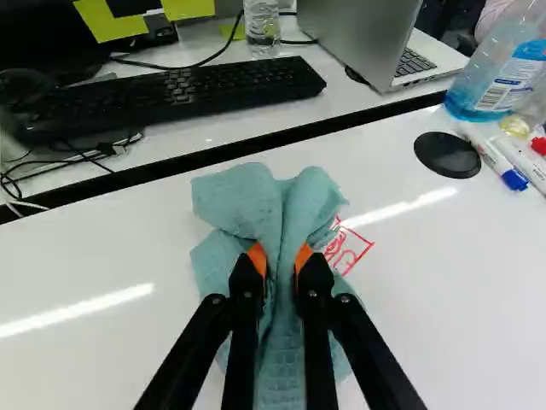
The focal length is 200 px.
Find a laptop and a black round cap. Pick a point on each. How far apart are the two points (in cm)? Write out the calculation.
Laptop: at (358, 38), depth ≈ 33.1 cm
Black round cap: at (447, 155), depth ≈ 28.2 cm
Difference across the image ≈ 23.1 cm
Depth difference = 33.1 − 28.2 = 4.9 cm
Distance = √(difference across the image² + depth difference²) = √(23.1² + 4.9²) = 23.6 cm
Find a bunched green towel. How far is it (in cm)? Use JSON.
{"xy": [256, 201], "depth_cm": 18.0}
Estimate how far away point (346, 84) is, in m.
0.360
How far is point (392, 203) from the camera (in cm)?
24.6
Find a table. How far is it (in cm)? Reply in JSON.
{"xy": [102, 248], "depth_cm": 21.8}
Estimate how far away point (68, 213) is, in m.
0.240
